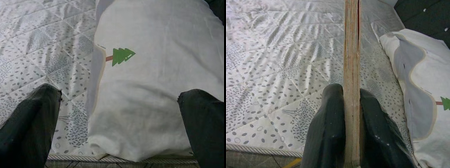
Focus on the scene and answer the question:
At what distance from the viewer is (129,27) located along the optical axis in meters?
0.37

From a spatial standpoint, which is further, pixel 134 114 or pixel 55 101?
pixel 134 114

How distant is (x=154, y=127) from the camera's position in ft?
1.01

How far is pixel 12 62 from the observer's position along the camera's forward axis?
484 mm

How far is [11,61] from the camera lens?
0.48 meters

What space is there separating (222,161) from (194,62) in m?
0.26

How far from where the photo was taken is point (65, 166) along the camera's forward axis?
1.118ft

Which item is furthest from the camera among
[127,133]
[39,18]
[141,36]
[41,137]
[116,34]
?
[39,18]

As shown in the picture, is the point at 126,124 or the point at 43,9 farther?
the point at 43,9

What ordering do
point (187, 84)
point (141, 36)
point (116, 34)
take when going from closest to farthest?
point (187, 84) → point (141, 36) → point (116, 34)

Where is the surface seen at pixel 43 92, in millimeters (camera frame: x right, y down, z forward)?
(-33, 4, 85)

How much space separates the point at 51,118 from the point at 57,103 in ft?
0.05

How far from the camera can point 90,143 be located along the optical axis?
1.152ft

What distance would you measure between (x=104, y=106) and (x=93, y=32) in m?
0.36

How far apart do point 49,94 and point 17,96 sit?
380mm

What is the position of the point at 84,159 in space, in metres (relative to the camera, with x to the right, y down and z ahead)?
(-0.053, 0.144, 0.342)

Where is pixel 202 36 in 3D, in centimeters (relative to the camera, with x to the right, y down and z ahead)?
(16.9, -8.8, 34.1)

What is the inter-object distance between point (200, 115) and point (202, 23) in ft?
1.13

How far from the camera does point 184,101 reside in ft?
0.33

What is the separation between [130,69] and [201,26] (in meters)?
0.17

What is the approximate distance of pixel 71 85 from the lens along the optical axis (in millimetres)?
458

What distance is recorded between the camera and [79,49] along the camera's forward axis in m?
0.56

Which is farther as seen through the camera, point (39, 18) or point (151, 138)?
point (39, 18)
